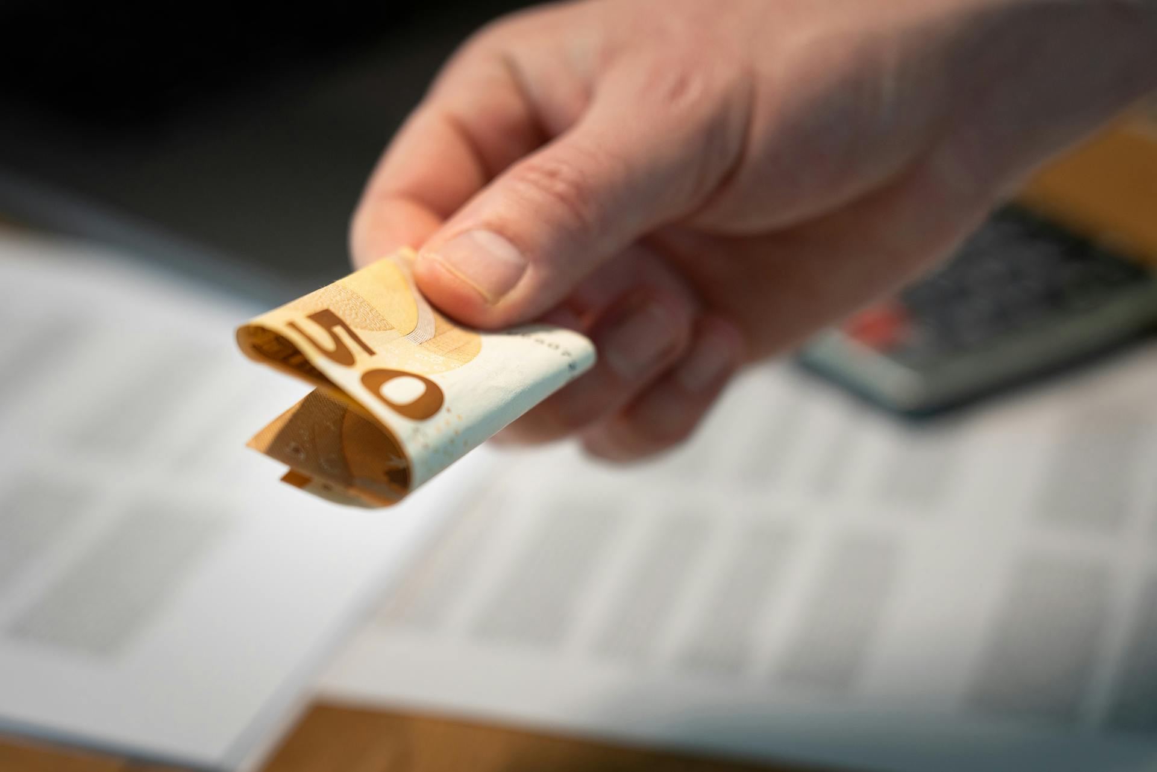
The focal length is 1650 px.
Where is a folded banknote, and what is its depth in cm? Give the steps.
Pixel: (397, 382)
Opposite edges: (251, 441), (592, 361)
Apparent size = √((592 - 251)² + (441 - 361)²) = 350 px
Real size ≈ 7.2 cm
Distance from the camera = focal length · real size / apparent size = 1650 · 7.2 / 350 = 33.9 cm
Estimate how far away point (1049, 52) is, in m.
0.479
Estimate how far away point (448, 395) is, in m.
0.334
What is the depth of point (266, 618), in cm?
49.1
